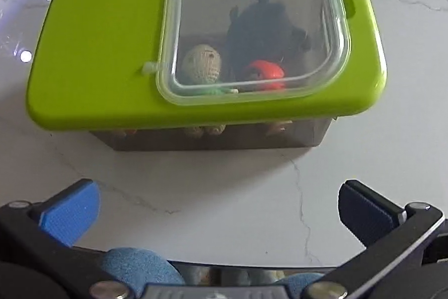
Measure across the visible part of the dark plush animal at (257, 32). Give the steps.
Physical size ≈ 7.3 cm
Edge pixels: (226, 36), (301, 28)
Size in the image = sqrt((301 - 226)^2 + (36 - 28)^2) = 75 px
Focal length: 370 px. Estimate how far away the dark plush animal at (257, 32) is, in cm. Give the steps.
Distance from the camera = focal length * physical size / size in the image = 370 * 7.3 / 75 = 36.0 cm
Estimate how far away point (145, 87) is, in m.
0.35
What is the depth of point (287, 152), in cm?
45.2
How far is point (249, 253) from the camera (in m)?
0.40
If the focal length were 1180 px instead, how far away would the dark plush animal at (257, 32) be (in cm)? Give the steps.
Distance from the camera = focal length * physical size / size in the image = 1180 * 7.3 / 75 = 114.9 cm
